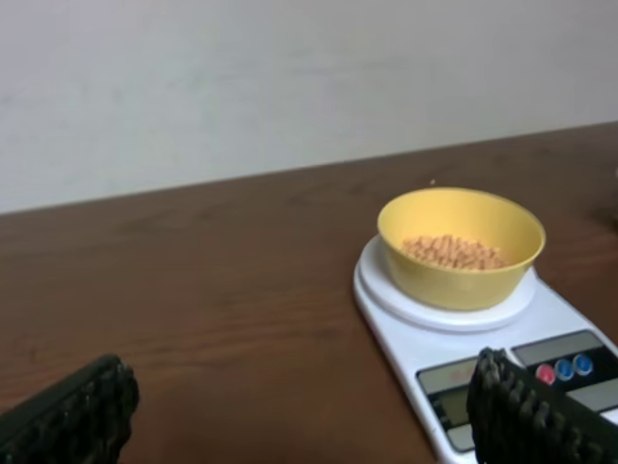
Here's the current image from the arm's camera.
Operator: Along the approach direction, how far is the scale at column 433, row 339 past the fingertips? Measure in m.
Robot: Close to 0.165 m.
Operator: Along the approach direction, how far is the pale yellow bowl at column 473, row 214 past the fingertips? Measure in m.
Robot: Close to 0.261 m.
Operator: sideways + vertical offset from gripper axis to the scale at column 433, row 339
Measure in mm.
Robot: It's 91 mm right and 128 mm down in the gripper's frame.
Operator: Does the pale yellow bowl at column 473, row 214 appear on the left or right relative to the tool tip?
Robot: It's right for the pale yellow bowl at column 473, row 214.
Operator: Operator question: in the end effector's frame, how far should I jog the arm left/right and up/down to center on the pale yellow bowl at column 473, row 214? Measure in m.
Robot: Go 0.144 m right and 0.073 m down.
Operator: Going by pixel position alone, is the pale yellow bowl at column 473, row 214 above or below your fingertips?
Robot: In the image, the pale yellow bowl at column 473, row 214 is above the fingertips.
